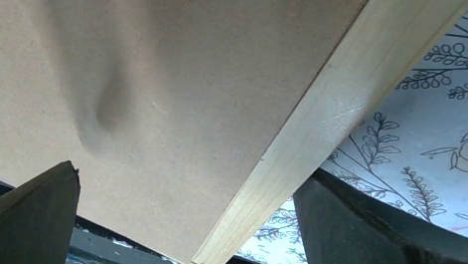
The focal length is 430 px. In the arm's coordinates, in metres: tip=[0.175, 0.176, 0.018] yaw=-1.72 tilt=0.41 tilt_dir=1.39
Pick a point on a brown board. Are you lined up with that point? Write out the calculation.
Brown board: at (44, 19)
Spot straight below the gripper: (185, 168)
Error right in the image ≈ -0.041 m
Error up in the image ≈ 0.052 m
Image right, in the arm's axes = (cos(yaw), sin(yaw)) = (cos(-1.72), sin(-1.72)) = (-0.149, -0.989)
Image up, in the arm's axes = (-sin(yaw), cos(yaw)) = (0.989, -0.149)
Move = error right × image right + error up × image up = -0.041 × (-0.149, -0.989) + 0.052 × (0.989, -0.149) = (0.058, 0.033) m
Target = tip + move = (0.175, 0.176) + (0.058, 0.033) = (0.233, 0.209) m
Length of the move = √(0.058² + 0.033²) = 0.067 m
Lined up (within 0.02 m)? 0.067 ≥ 0.02, so no
